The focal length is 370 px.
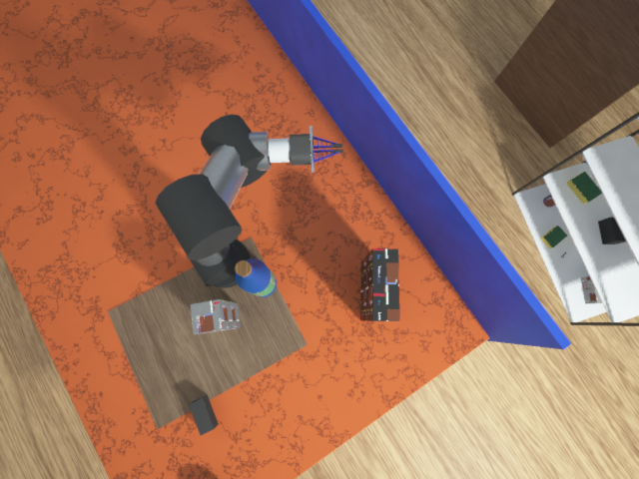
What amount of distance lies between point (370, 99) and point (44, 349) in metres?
1.723

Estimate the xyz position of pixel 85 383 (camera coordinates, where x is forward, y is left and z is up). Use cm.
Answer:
(95.5, 60.6, -37.3)

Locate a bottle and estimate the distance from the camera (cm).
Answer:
(255, 277), 78.7 cm

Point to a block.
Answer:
[204,414]

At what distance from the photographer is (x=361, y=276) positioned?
100.1cm

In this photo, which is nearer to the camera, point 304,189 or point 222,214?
point 222,214

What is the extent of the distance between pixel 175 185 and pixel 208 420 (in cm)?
59.8

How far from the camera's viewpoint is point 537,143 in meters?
1.863

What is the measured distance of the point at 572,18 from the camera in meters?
1.423

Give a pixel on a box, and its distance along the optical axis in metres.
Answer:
[214,316], 0.796 metres

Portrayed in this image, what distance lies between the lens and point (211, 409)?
93.1 centimetres

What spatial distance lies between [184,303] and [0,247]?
0.543 meters

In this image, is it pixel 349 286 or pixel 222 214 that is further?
pixel 349 286

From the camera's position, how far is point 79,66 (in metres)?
1.155

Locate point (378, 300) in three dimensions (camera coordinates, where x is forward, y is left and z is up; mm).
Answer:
(803, -129, -134)

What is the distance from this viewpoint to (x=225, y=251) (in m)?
0.817

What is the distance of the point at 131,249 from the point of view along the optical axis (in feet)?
3.387

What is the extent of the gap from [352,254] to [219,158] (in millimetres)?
476

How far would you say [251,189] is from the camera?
1077mm
